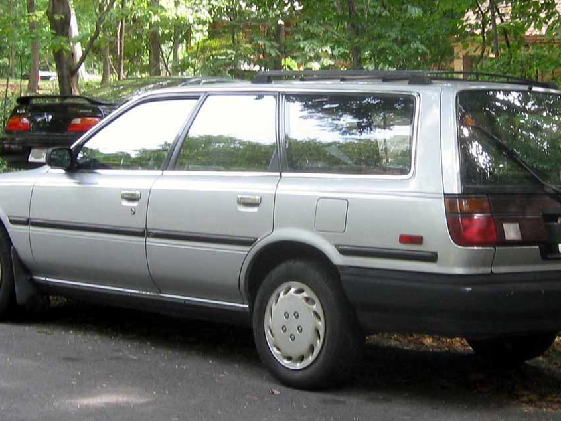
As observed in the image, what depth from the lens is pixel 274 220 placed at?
612 cm

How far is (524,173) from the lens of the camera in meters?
5.64

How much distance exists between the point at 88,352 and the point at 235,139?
5.27 feet

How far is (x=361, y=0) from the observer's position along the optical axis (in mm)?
16915

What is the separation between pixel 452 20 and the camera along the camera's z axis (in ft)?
44.5

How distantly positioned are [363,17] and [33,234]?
8.10 metres

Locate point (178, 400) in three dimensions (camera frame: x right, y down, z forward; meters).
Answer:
(-0.51, 0.96, 5.74)

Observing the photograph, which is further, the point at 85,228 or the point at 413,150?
the point at 85,228

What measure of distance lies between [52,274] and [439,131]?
3.09 m

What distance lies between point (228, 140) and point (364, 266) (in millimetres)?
1359

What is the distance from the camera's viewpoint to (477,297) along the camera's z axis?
531cm

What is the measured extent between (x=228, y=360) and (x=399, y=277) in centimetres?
168

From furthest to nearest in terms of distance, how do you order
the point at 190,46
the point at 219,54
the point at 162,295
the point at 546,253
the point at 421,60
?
the point at 190,46 > the point at 219,54 > the point at 421,60 > the point at 162,295 > the point at 546,253

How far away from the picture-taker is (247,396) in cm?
588

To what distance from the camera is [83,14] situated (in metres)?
41.1

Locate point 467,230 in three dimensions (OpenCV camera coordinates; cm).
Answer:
(89, 10, 538)

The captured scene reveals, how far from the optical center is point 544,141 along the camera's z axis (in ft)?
19.2

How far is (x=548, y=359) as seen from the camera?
707 cm

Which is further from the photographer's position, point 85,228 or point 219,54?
point 219,54

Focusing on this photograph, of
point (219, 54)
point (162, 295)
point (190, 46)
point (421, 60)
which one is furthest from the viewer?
point (190, 46)

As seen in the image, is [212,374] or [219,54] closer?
[212,374]

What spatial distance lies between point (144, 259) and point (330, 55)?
2084 centimetres

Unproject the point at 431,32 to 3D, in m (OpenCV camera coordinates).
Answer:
(2.21, -2.61, 16.61)
